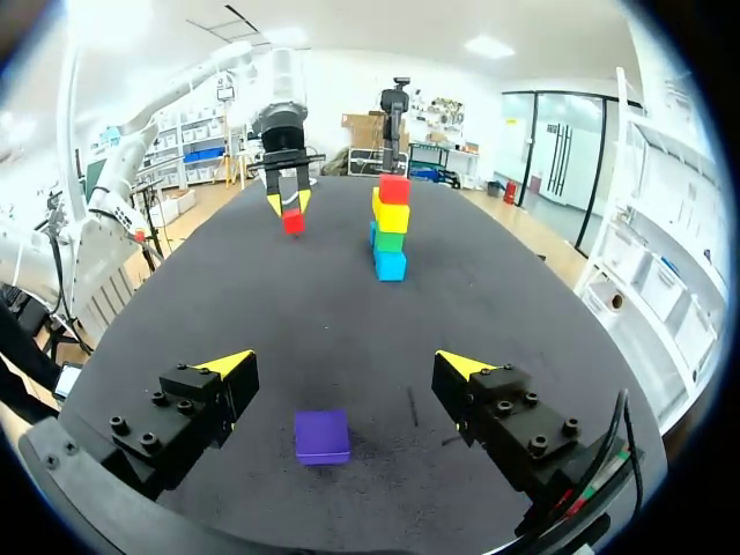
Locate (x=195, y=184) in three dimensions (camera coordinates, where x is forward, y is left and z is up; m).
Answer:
(3.975, 3.188, 1.712)

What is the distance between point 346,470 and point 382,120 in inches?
163.59

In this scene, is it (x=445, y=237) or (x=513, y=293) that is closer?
(x=513, y=293)

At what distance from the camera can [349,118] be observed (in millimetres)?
3430

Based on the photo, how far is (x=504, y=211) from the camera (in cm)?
330.2

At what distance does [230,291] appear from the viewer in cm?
26.3

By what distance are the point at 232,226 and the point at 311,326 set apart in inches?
11.88

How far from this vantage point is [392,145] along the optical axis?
240.8 cm

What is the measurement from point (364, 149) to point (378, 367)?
152.21 inches

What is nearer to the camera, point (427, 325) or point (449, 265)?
point (427, 325)

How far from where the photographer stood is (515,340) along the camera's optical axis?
0.216 m

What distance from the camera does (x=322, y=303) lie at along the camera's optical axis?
0.259 m

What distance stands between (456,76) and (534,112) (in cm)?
163.0

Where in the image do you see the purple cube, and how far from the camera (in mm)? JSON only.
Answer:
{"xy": [322, 435], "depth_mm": 114}

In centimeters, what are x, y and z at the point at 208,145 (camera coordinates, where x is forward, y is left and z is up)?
(361.1, 276.2, 236.2)

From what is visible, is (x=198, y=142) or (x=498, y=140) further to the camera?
(x=498, y=140)

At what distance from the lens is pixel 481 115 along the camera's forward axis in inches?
143.76

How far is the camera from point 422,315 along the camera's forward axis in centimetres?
25.1
